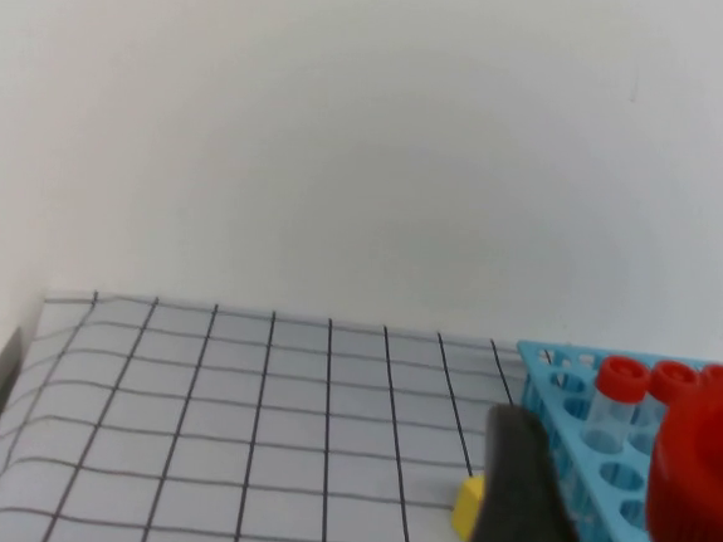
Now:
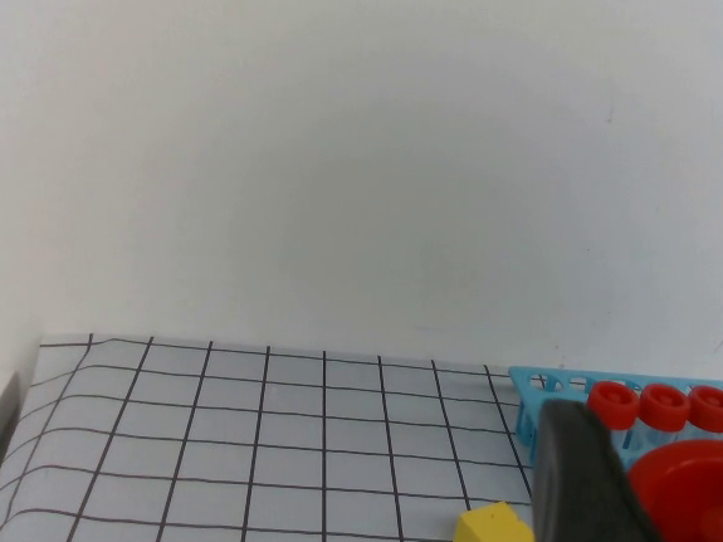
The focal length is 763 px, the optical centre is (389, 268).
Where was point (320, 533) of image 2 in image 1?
[321, 494]
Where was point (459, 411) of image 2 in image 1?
[464, 383]
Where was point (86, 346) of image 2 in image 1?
[90, 303]
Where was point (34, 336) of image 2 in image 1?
[38, 291]
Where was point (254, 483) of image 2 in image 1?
[256, 443]
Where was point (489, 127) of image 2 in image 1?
[507, 95]
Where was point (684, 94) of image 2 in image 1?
[707, 69]
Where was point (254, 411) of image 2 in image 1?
[258, 374]
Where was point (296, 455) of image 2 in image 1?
[299, 418]
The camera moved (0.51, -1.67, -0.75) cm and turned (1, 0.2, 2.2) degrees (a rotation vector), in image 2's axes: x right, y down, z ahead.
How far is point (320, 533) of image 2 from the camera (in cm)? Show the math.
In image 1: (321, 494)
Lens distortion: small
Without the rotation = (321, 494) rotated by (-1, -0.2, -2.2) degrees = (327, 511)
Disparity in y = 511 - 533 = -22 px
Pixels from centre = 511 - 268 = 243 px
Depth = (focal length * move down - pixels from centre * move ahead) / disparity = (763 * (-1.67) - 243 * (-0.75)) / (-22) = (-1274.21 - (-182.25)) / (-22) = -1091.96 / (-22) = 49.6 cm
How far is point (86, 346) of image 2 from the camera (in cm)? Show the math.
In image 1: (90, 303)
Lens distortion: small
Without the rotation = (90, 303) rotated by (-1, -0.2, -2.2) degrees = (88, 328)
Disparity in y = 328 - 346 = -18 px
Pixels from centre = 328 - 268 = 60 px
Depth = (focal length * move down - pixels from centre * move ahead) / disparity = (763 * (-1.67) - 60 * (-0.75)) / (-18) = (-1274.21 - (-45)) / (-18) = -1229.21 / (-18) = 68.3 cm
